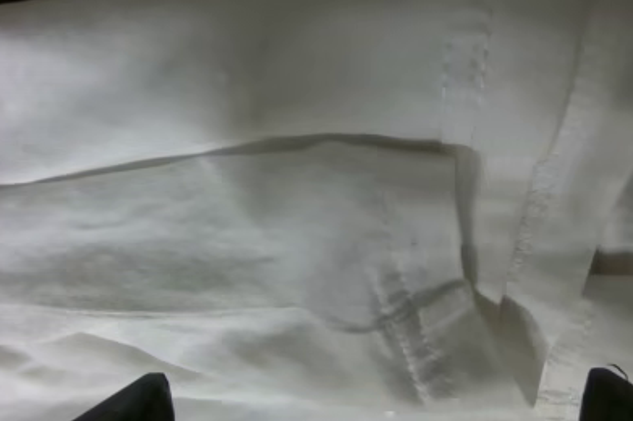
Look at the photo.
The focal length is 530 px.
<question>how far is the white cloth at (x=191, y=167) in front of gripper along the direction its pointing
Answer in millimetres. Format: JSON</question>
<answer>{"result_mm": 34}</answer>
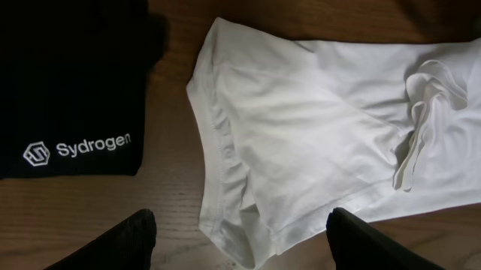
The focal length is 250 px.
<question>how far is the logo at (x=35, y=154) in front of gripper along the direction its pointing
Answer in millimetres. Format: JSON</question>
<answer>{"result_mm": 112}</answer>
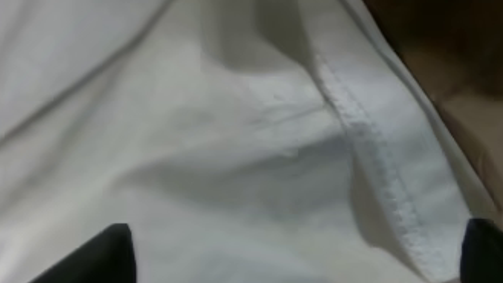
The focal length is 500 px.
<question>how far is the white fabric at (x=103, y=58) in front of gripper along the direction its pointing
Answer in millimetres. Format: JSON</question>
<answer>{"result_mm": 76}</answer>
